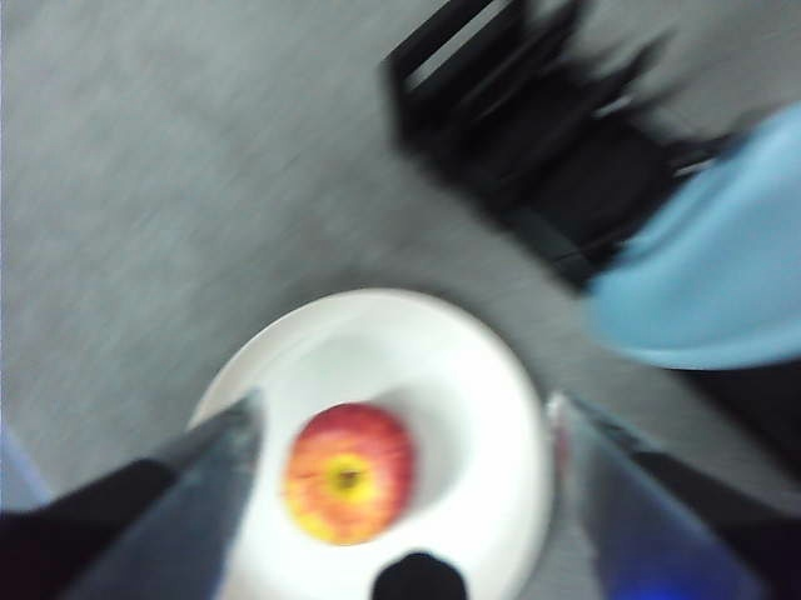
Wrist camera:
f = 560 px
fingertip aim correction toward the apple located at column 348, row 474 - 29 mm to the left; 99 mm down.
gap fingertips the plate located at column 402, row 350 - 201 mm.
the apple located at column 348, row 474 camera distance - 263 mm.
